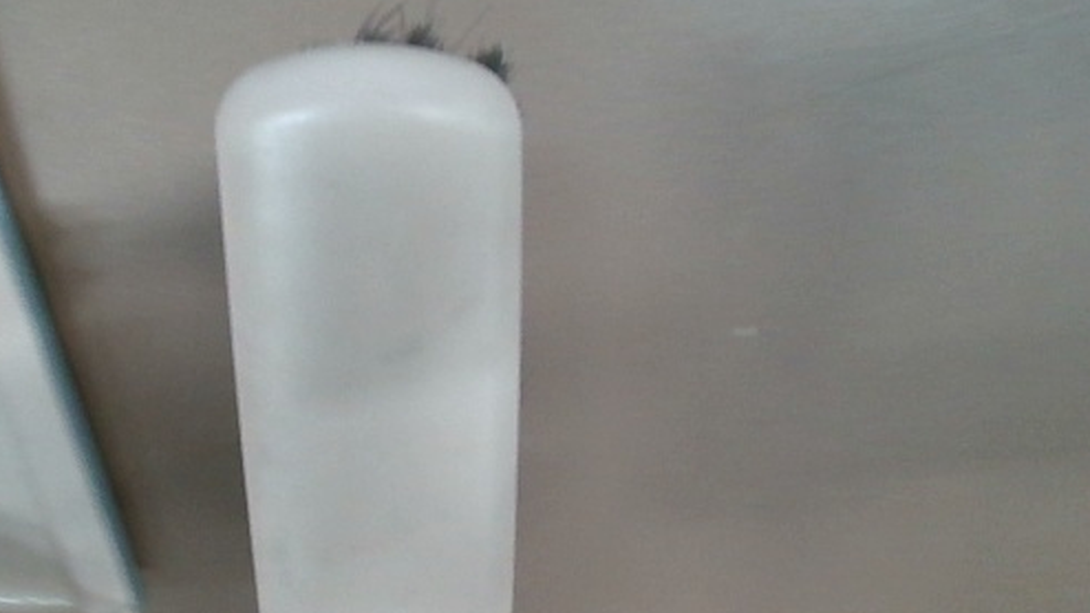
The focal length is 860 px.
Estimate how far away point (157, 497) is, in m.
0.33
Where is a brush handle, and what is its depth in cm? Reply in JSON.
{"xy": [367, 157], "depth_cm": 11.2}
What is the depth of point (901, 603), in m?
0.30
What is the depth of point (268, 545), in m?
0.13
